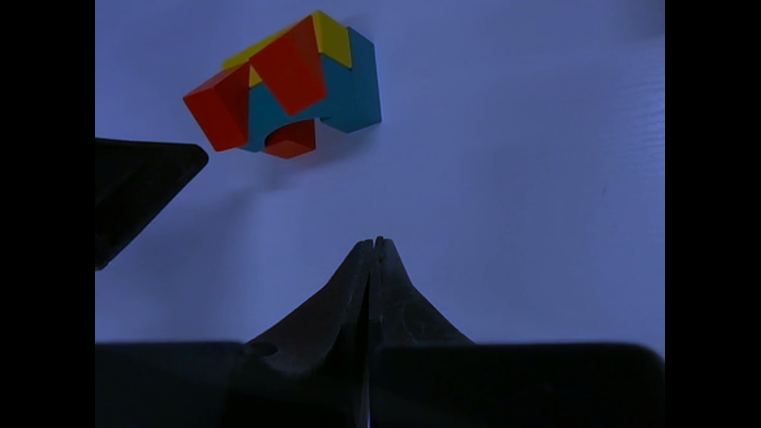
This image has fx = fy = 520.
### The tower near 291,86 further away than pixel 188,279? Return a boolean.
false

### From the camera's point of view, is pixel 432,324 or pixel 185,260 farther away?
pixel 185,260

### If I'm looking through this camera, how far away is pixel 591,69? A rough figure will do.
~0.23m

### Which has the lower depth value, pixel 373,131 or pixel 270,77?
pixel 270,77

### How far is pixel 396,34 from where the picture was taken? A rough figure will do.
~0.29m

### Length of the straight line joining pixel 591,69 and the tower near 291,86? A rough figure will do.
~0.14m

